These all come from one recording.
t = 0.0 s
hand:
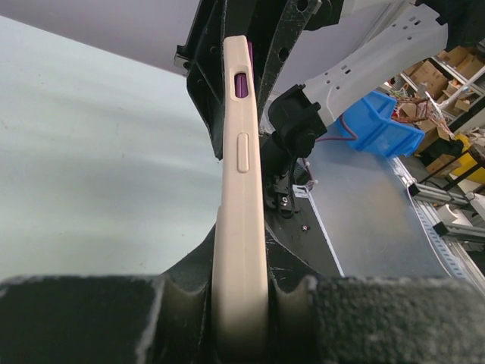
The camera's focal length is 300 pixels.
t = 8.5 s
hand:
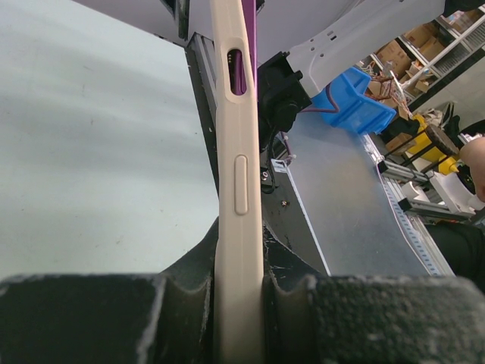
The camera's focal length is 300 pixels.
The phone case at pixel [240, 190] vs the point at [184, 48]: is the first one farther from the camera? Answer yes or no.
No.
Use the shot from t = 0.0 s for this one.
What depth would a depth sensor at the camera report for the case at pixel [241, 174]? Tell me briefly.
Depth: 8 centimeters.
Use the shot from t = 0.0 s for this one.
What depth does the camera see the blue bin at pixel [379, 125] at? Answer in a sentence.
I'd estimate 72 centimeters.
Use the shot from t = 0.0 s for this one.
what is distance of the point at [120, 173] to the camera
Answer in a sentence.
The camera is 39 centimeters from the point at [120, 173].
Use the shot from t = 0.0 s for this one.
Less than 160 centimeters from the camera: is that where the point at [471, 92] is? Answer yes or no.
No.
